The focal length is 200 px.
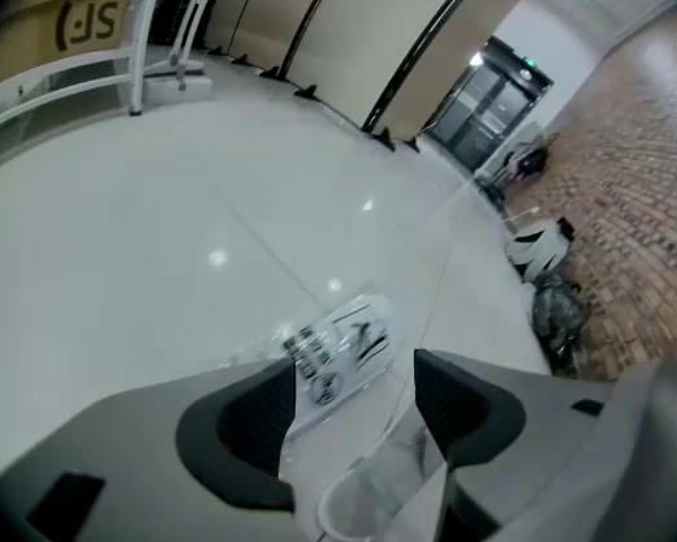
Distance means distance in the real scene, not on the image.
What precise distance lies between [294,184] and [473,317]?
56.9 centimetres

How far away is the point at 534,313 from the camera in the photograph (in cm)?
66.5

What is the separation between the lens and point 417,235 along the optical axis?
0.551m

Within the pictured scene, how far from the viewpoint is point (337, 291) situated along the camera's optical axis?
1.024 feet

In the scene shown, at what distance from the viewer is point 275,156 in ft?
1.467

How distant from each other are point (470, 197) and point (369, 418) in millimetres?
2048

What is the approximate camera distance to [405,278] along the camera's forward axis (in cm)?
41.2

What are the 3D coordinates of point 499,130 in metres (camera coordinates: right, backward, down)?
(3.594, -2.967, -3.169)

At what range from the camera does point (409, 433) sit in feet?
0.729

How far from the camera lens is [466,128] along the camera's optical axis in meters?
3.366

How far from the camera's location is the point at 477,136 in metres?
3.328

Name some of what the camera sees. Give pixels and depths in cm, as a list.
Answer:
- bagged slipper (343, 345): 22.9 cm

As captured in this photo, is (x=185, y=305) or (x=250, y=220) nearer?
(x=185, y=305)

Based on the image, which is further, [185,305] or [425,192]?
[425,192]

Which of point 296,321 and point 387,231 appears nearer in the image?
point 296,321

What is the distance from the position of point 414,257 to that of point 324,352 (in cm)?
35.6

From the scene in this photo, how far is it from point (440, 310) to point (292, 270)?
0.336m

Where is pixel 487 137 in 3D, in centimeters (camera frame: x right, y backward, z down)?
(339.7, -320.6, -308.1)
